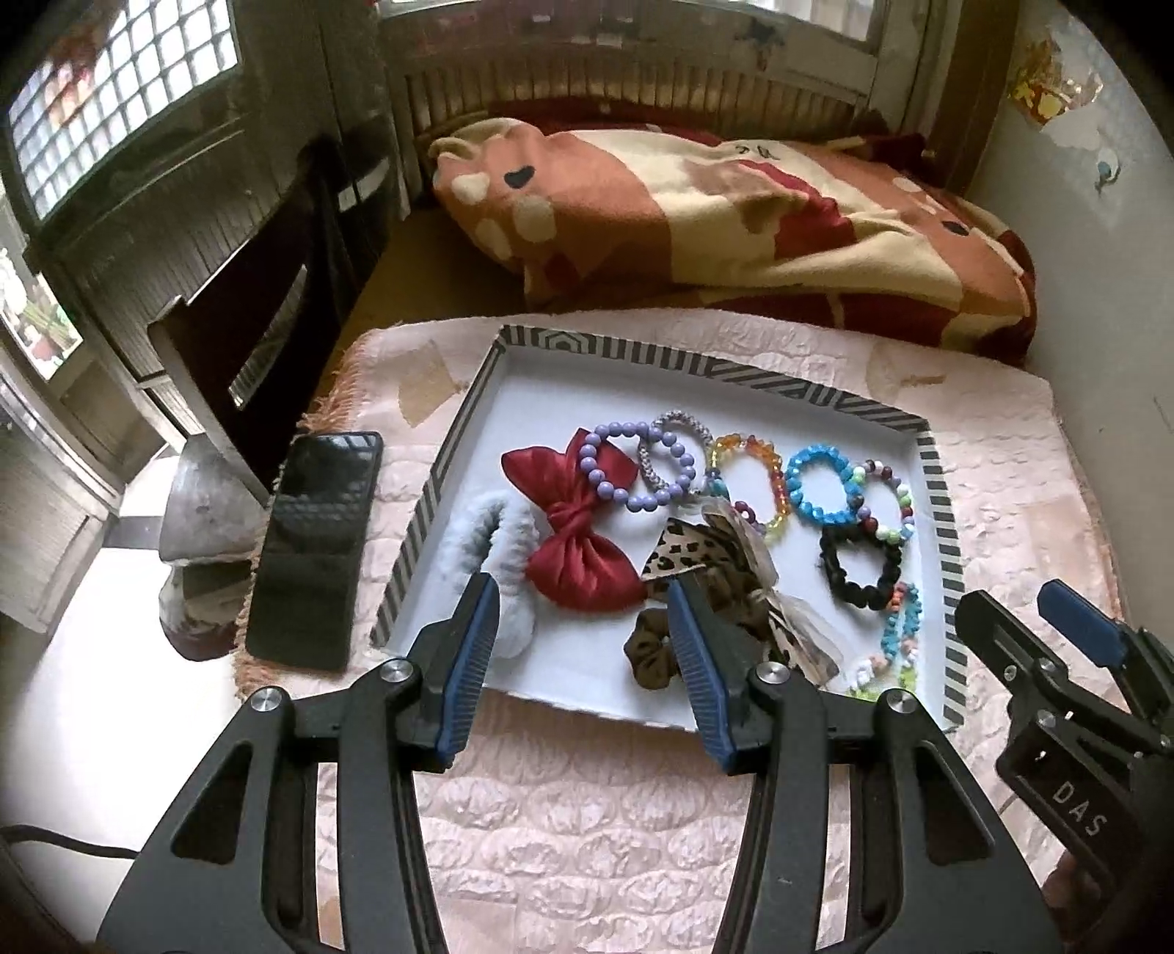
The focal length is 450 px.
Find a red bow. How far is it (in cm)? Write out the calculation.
Location: (580, 571)
Edge pixels: (537, 446), (596, 612)
Size in the image = sqrt((596 - 537)^2 + (612 - 446)^2) = 176 px
Real size ≈ 9.6 cm
Distance from the camera = focal length * real size / size in the image = 450 * 9.6 / 176 = 24.5 cm
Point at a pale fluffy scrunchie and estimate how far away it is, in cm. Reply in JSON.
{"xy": [491, 534], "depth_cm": 21.1}
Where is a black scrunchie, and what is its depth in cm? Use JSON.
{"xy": [874, 597], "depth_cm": 22.0}
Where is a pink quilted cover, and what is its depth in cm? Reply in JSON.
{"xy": [577, 833], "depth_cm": 17.4}
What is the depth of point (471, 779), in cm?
18.7
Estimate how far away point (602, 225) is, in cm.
27.1
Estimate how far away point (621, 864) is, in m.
0.164
